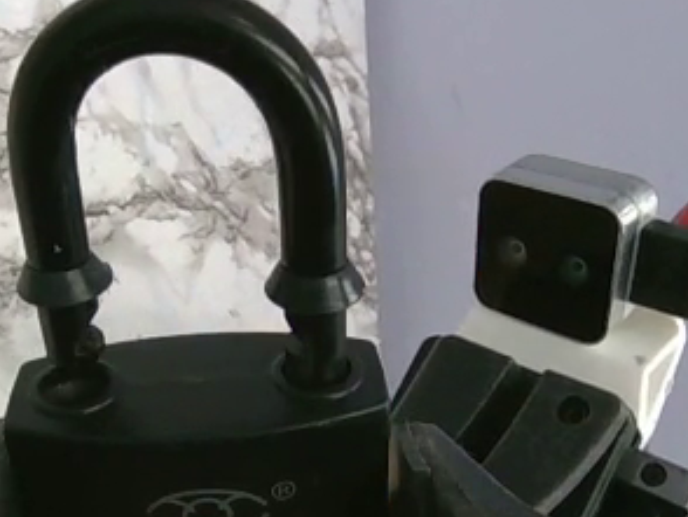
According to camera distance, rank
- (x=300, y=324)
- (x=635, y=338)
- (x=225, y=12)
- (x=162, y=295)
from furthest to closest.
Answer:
(x=162, y=295) → (x=635, y=338) → (x=300, y=324) → (x=225, y=12)

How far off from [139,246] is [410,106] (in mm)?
415

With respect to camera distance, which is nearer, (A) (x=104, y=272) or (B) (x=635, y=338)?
(A) (x=104, y=272)

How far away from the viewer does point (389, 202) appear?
86.6 cm

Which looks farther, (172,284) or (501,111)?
(501,111)

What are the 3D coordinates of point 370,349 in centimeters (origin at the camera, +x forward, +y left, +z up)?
(13.3, -0.4, -1.3)

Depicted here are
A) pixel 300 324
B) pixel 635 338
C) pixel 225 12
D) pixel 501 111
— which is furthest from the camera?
pixel 501 111

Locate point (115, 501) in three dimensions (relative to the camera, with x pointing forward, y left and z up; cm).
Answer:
(11.8, 3.0, -3.2)

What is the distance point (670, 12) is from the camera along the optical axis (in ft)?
2.56

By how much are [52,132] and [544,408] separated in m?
0.15

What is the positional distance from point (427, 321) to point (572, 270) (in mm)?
595

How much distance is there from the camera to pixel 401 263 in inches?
33.68

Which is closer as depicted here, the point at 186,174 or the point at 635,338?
the point at 635,338

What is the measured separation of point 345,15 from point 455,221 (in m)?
0.20

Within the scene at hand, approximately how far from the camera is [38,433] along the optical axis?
118 millimetres

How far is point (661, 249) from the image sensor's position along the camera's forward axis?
0.797ft

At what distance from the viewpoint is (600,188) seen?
0.24 metres

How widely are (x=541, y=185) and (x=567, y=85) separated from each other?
1.947 feet

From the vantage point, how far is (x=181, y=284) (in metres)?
0.55

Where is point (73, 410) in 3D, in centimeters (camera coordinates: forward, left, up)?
(12.1, 3.7, -2.1)

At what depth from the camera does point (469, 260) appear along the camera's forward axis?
82.9 cm

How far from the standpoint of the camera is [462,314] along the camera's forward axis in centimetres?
82.6

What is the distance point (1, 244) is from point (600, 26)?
0.57 m
